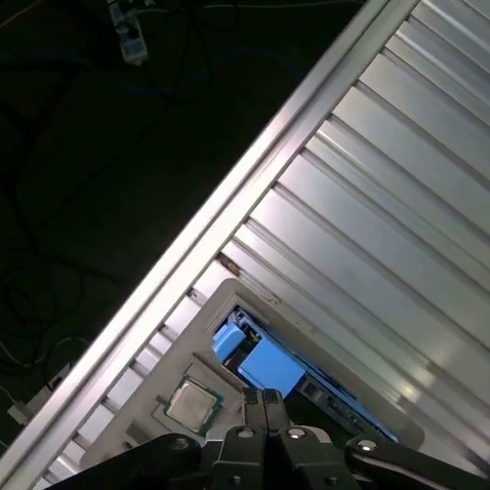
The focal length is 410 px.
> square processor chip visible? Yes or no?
Yes.
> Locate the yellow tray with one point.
This image doesn't seem to have a yellow tray in it.
